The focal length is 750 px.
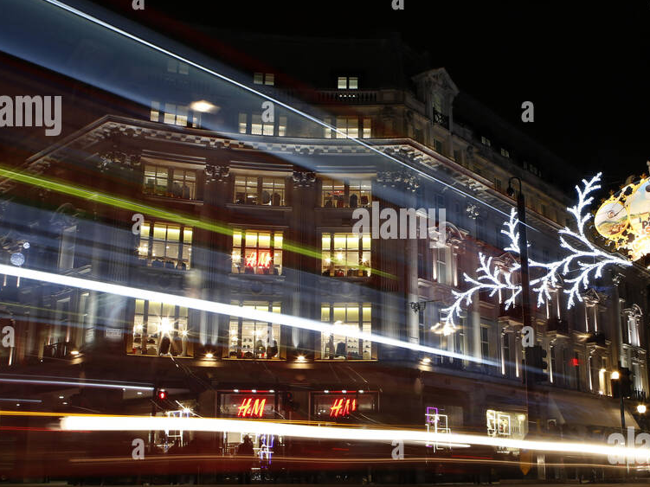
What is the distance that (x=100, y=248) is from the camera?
34989 mm

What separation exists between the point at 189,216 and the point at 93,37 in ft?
31.8

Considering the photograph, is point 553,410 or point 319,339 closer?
point 319,339

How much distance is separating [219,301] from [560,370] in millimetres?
24368

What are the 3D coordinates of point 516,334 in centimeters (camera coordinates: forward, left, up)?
(4391, -1146, -545)

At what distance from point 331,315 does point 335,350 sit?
6.25 ft

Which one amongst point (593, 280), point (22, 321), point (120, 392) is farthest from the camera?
point (593, 280)

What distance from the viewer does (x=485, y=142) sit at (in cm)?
4477

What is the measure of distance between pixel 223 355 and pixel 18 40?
50.9 ft

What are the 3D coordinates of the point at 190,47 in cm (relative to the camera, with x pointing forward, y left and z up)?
(3830, 657, 972)

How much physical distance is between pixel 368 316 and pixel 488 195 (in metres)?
10.9

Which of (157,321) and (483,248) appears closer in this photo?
(157,321)

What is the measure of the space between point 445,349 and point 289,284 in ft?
28.8

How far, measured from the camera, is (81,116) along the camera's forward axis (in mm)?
37368

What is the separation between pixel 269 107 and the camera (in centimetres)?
3770

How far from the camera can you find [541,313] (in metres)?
46.2

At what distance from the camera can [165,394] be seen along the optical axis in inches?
855

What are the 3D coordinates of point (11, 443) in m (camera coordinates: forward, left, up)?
(23.23, 9.29, -5.98)

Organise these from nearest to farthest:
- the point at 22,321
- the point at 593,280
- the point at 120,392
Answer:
the point at 120,392 → the point at 22,321 → the point at 593,280

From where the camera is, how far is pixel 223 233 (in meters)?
36.6

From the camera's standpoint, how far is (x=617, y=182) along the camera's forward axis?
16.5 meters

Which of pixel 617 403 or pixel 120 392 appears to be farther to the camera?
pixel 617 403

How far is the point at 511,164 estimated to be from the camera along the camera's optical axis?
1802 inches
